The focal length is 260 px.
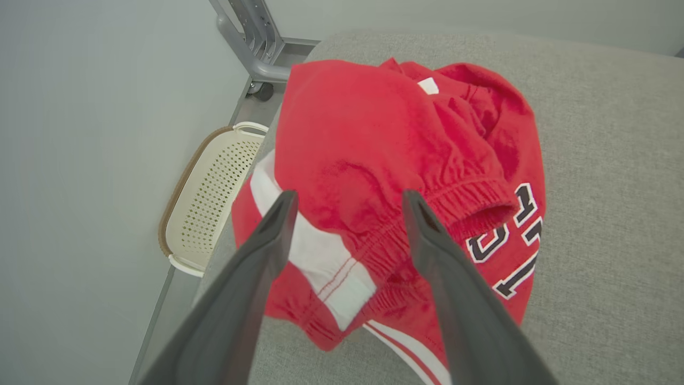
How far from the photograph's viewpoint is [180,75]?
1.711ft

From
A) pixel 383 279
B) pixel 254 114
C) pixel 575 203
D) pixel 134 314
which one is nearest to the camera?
pixel 383 279

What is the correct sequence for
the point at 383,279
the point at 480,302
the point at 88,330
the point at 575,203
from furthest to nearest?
the point at 88,330, the point at 575,203, the point at 383,279, the point at 480,302

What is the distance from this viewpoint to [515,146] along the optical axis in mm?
194

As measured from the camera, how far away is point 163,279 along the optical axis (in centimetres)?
55.0

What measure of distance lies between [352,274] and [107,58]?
0.517 meters

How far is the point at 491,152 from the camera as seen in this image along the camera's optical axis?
135 mm

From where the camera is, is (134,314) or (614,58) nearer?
(614,58)

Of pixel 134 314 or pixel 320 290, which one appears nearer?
pixel 320 290

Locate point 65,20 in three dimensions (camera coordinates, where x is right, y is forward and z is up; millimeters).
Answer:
(-376, 325, 224)

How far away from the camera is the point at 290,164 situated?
14.4cm

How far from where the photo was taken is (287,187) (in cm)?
14.0

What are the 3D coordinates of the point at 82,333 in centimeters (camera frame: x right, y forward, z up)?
(-42.8, 40.2, -24.5)

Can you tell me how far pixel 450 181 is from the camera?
12.2cm

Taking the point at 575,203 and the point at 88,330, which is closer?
the point at 575,203

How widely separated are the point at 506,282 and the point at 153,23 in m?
0.636

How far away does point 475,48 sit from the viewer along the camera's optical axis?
0.300 metres

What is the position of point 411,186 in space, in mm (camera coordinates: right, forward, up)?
(32, 121, -1)

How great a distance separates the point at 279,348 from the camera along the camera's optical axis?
0.219 meters

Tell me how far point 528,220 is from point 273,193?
7.36 inches

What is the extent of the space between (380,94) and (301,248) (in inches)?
3.71

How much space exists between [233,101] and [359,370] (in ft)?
2.251

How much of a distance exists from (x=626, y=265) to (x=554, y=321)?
71 millimetres
